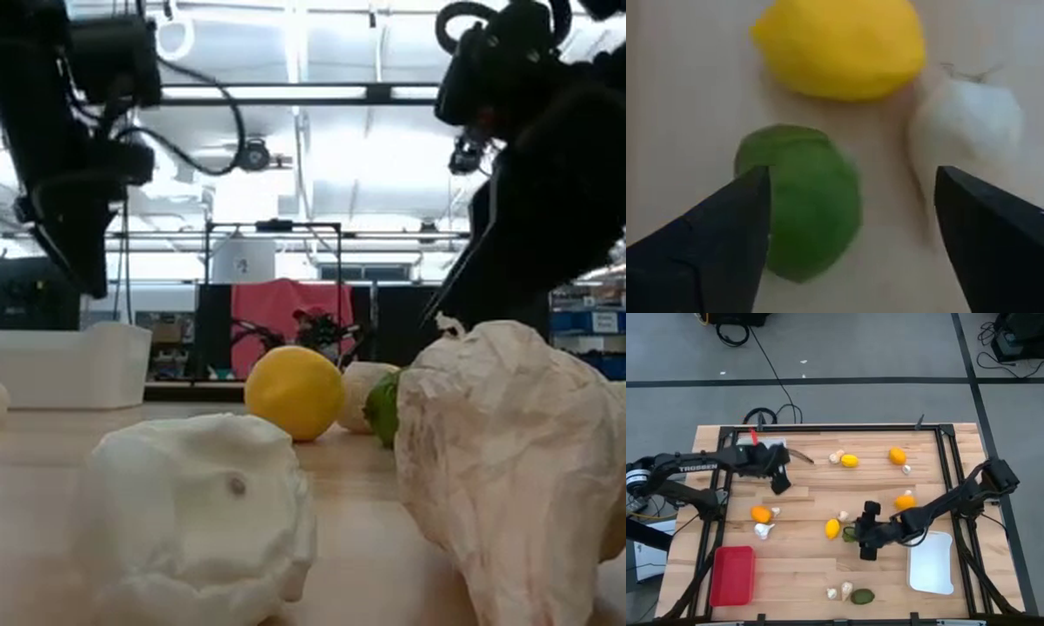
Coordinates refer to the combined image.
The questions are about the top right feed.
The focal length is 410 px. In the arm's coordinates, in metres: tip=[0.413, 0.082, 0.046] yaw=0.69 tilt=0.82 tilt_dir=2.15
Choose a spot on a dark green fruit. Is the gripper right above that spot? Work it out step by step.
Dark green fruit: at (805, 200)
Where the gripper would land: (842, 205)
Offset right in the picture ~ -0.013 m
Offset up in the picture ~ 0.000 m
Picture right, in the arm's axes = (cos(yaw), sin(yaw)) = (cos(0.69), sin(0.69)) = (0.771, 0.637)
Picture up, in the arm's axes = (-sin(yaw), cos(yaw)) = (-0.637, 0.771)
Move = offset right * picture right + offset up * picture up = -0.013 * (0.771, 0.637) + 0.000 * (-0.637, 0.771) = (-0.010, -0.008) m
Goal = tip + move = (0.413, 0.082) + (-0.010, -0.008) = (0.403, 0.074) m
Length of the move = sqrt((-0.010)**2 + (-0.008)**2) = 0.013 m
Lined up (within 0.02 m)? 0.013 < 0.02, so yes
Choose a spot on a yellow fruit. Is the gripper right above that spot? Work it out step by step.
Yellow fruit: at (841, 36)
Where the gripper would land: (842, 205)
Offset right in the picture ~ -0.001 m
Offset up in the picture ~ 0.057 m
Picture right, in the arm's axes = (cos(yaw), sin(yaw)) = (cos(0.69), sin(0.69)) = (0.771, 0.637)
Picture up, in the arm's axes = (-sin(yaw), cos(yaw)) = (-0.637, 0.771)
Move = offset right * picture right + offset up * picture up = -0.001 * (0.771, 0.637) + 0.057 * (-0.637, 0.771) = (-0.037, 0.043) m
Goal = tip + move = (0.413, 0.082) + (-0.037, 0.043) = (0.376, 0.125) m
Length of the move = sqrt((-0.037)**2 + 0.043**2) = 0.057 m
Lined up (within 0.02 m)? 0.057 >= 0.02, so no
